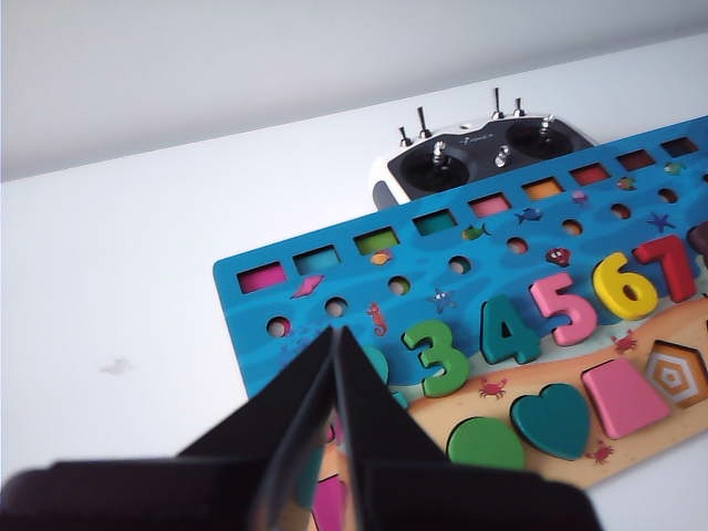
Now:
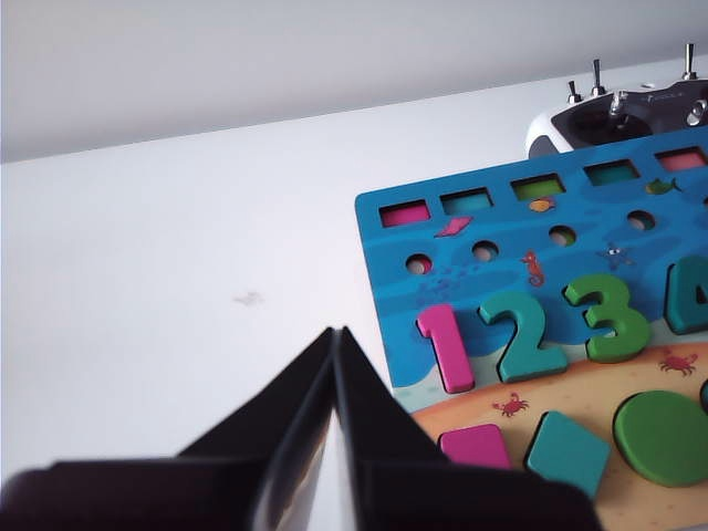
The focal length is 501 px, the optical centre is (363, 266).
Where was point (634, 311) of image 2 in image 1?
[456, 350]
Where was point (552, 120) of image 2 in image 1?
[388, 165]
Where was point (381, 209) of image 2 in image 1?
[238, 275]
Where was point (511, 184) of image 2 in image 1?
[354, 239]
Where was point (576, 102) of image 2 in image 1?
[407, 146]
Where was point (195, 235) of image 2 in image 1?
[47, 300]
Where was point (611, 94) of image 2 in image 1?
[435, 137]
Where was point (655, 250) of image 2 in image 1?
[471, 291]
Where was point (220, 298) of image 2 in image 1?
[84, 370]
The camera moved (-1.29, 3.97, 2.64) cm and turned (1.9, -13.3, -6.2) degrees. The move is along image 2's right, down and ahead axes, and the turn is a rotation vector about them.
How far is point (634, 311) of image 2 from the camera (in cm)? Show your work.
Match in image 1: (456, 350)
Lens distortion: small
Without the rotation = (456, 350) rotated by (-1.9, 13.3, 6.2) degrees = (573, 391)
Disparity in y = 391 − 311 = 80 px
Pixels from centre = 391 − 266 = 125 px
Depth = (focal length × move down − pixels from centre × move ahead) ÷ disparity = (501 × 3.97 − 125 × 2.64) ÷ 80 = (1988.97 − 330) ÷ 80 = 1658.97 ÷ 80 = 20.7 cm
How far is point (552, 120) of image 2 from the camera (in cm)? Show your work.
Match in image 1: (388, 165)
Lens distortion: small
Without the rotation = (388, 165) rotated by (-1.9, 13.3, 6.2) degrees = (518, 188)
Disparity in y = 188 − 120 = 68 px
Pixels from centre = 188 − 266 = -78 px
Depth = (focal length × move down − pixels from centre × move ahead) ÷ disparity = (501 × 3.97 − (-78) × 2.64) ÷ 68 = (1988.97 − (-205.92)) ÷ 68 = 2194.89 ÷ 68 = 32.3 cm
